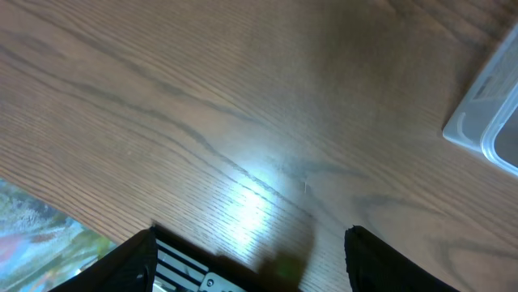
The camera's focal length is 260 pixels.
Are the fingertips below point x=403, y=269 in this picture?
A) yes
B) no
B
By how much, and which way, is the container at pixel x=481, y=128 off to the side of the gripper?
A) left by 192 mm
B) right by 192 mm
B
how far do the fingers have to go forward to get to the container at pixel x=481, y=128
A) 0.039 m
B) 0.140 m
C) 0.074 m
B
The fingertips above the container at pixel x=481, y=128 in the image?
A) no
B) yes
A
